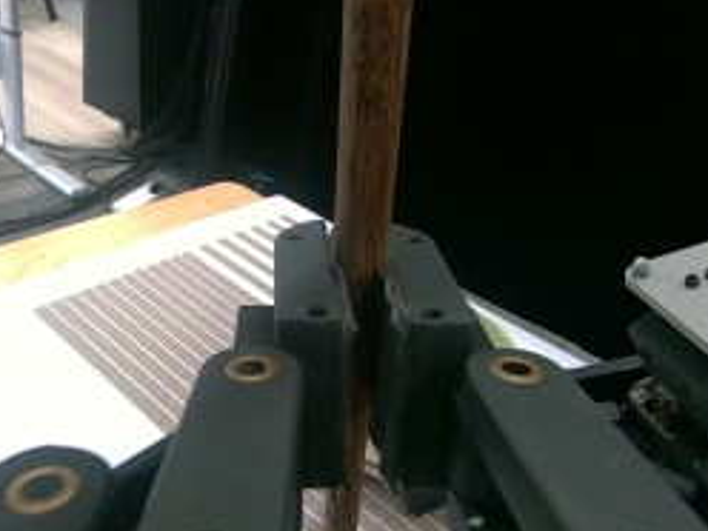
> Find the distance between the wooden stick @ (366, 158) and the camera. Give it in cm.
About 8.9 cm.
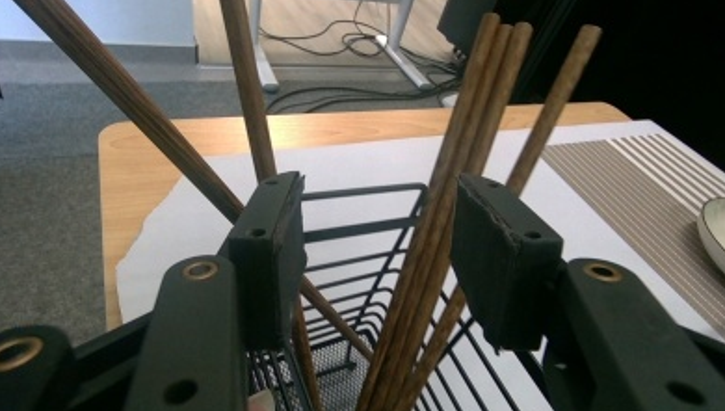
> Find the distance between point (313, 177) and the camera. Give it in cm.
About 37.2 cm.
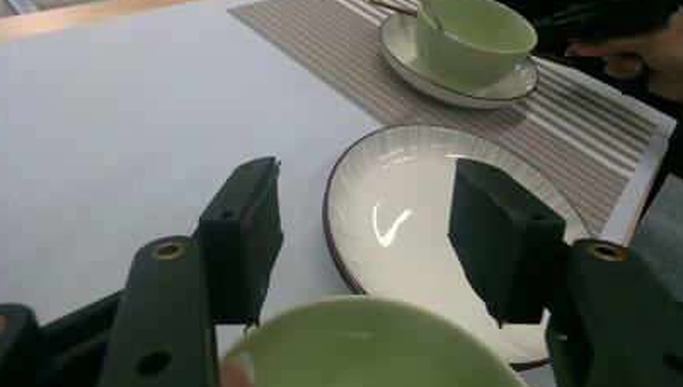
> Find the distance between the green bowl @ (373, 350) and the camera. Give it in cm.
About 14.7 cm.
